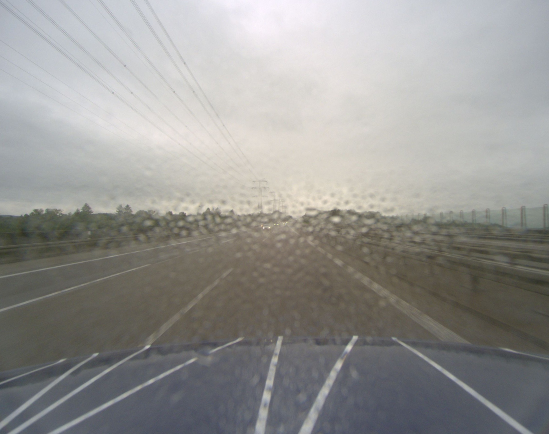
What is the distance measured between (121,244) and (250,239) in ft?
38.3

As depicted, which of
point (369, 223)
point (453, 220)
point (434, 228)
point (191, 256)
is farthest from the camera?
point (369, 223)

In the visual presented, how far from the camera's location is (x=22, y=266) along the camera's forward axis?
10672 millimetres

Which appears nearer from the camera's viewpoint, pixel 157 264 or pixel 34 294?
pixel 34 294

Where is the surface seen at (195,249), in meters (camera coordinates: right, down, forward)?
(-5.46, 2.26, 15.48)

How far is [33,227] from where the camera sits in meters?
80.9

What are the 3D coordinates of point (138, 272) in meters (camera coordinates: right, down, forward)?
(-4.99, 2.06, 8.22)

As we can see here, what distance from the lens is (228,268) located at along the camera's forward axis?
8406mm

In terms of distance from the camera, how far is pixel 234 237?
28.2m

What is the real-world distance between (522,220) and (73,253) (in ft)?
132

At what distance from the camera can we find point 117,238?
19035mm

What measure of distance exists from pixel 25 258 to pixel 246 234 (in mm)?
22614

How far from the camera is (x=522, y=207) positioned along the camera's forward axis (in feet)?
75.1

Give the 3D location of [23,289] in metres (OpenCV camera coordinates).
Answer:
(-7.17, 2.08, 6.48)

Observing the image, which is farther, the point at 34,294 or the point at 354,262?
the point at 354,262

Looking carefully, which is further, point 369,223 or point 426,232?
point 369,223

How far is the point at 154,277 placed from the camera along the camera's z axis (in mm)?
7431

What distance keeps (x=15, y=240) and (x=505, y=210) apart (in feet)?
142

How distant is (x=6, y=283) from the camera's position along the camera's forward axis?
741 cm

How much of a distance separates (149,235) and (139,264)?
15.5 meters

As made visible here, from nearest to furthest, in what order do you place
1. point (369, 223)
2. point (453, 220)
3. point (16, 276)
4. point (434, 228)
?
point (16, 276)
point (453, 220)
point (434, 228)
point (369, 223)

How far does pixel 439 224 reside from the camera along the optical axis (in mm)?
35370

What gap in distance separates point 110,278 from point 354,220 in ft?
260
